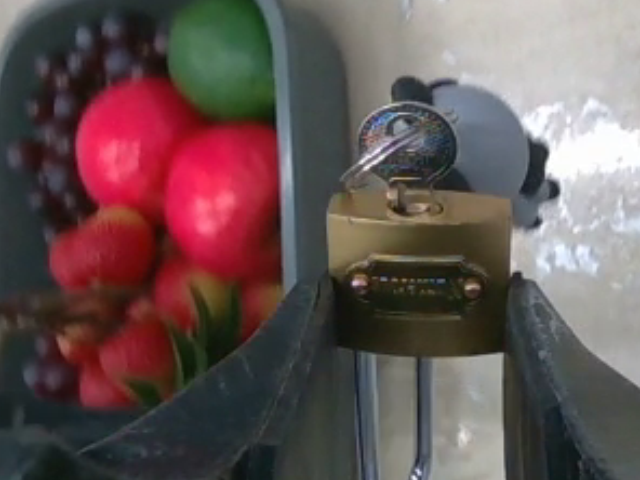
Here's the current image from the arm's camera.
Grasp planning: width of the small brass padlock @ column 418, row 256, in centimeters?
Answer:
2.9
What distance is the small brass padlock @ column 418, row 256 from the camera at, in centimeters?
Answer:
13.7
